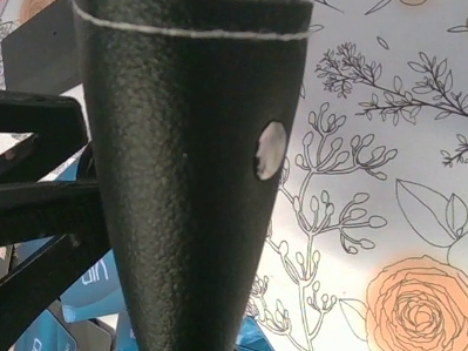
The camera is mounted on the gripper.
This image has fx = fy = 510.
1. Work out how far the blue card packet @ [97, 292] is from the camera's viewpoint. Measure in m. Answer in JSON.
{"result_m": 0.262}
